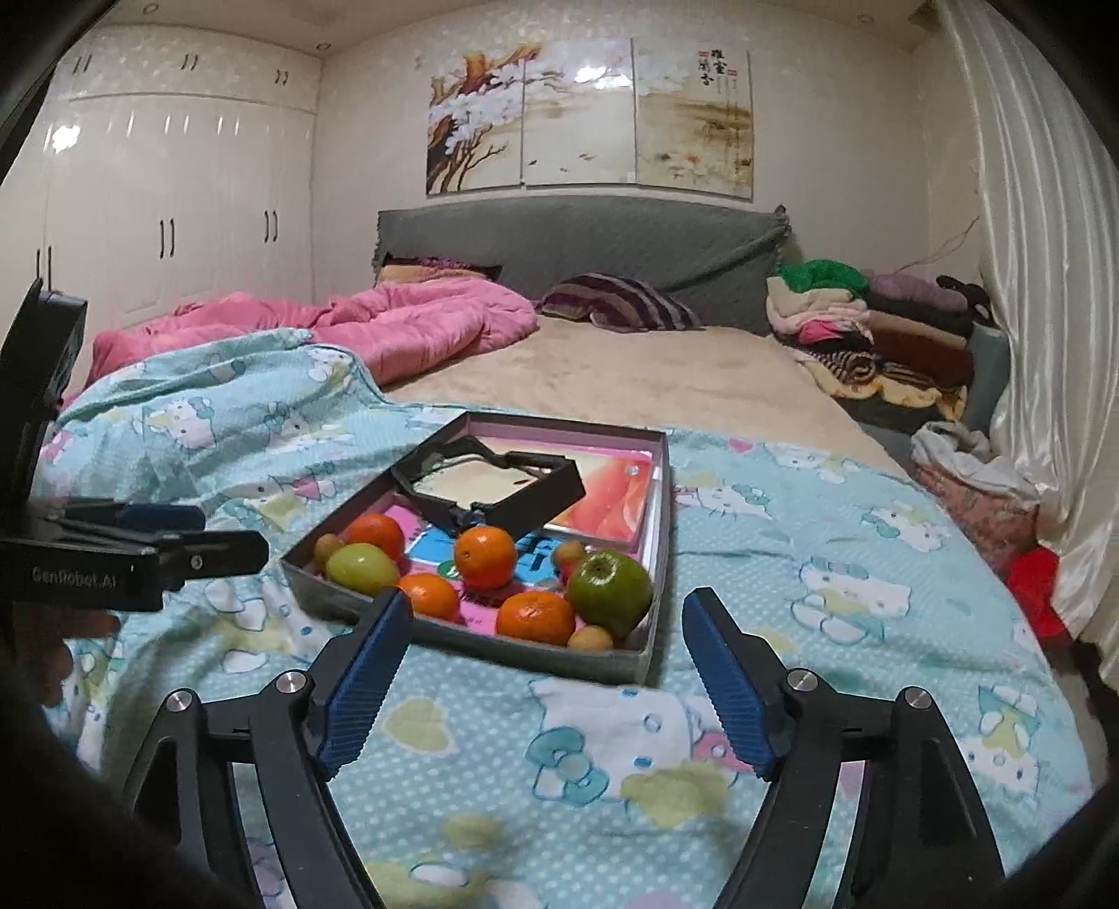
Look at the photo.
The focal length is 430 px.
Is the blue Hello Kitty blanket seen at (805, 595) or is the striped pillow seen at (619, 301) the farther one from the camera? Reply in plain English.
In terms of distance to the camera, between the blue Hello Kitty blanket seen at (805, 595) and the striped pillow seen at (619, 301) the larger belongs to the striped pillow.
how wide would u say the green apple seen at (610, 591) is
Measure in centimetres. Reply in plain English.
The breadth of the green apple seen at (610, 591) is about 4.4 cm.
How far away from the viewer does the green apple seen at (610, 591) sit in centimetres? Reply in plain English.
The camera sees the green apple seen at (610, 591) at a depth of 20.4 cm.
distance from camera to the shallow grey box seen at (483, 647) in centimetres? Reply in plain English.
The camera's distance to the shallow grey box seen at (483, 647) comes out to 19.7 cm.
